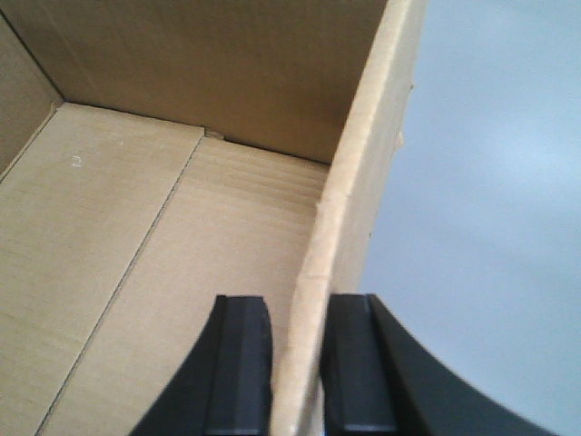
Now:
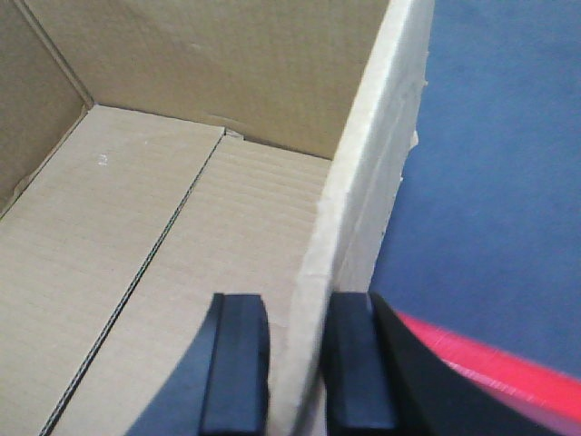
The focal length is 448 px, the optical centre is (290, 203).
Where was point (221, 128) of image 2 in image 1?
[201, 128]
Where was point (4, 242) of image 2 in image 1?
out of view
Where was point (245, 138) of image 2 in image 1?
[225, 138]
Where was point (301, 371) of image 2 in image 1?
moved
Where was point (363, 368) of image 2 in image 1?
on the gripper
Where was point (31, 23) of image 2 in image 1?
out of view
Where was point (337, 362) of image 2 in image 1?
on the gripper
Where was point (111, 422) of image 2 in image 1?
out of view
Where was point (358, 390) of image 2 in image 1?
on the gripper
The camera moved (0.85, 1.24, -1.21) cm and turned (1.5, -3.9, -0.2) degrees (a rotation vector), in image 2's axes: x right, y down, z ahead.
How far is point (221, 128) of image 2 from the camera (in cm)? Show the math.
In image 1: (201, 128)
Lens distortion: small
With the camera's turn undone = (201, 128) rotated by (-1.5, 3.9, 0.2) degrees = (233, 141)
Shift in y = 141 - 128 = 13 px
Pixels from centre = 141 - 203 = -62 px
Depth = (focal length × move down - pixels from centre × move ahead) / shift = (448 × 1.24 - (-62) × (-1.21)) / 13 = (555.52 - 75.02) / 13 = 480.5 / 13 = 37.0 cm
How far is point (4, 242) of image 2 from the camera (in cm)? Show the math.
In image 1: out of view, so can't triangulate
Depth ≈ 34.3 cm
